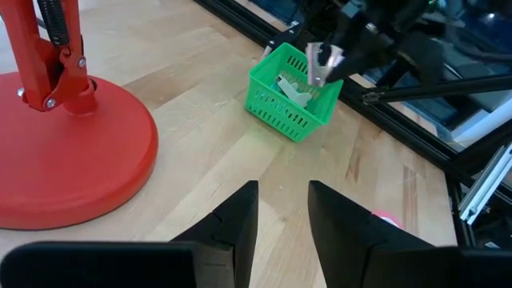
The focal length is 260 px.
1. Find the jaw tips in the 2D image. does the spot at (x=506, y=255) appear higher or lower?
lower
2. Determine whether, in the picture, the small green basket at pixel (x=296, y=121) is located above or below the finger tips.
above
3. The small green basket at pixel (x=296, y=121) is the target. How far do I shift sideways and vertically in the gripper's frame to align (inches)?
1.5 in to the right; 1.1 in down
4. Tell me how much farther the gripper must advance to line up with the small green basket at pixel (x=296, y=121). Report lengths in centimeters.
about 22.8 cm
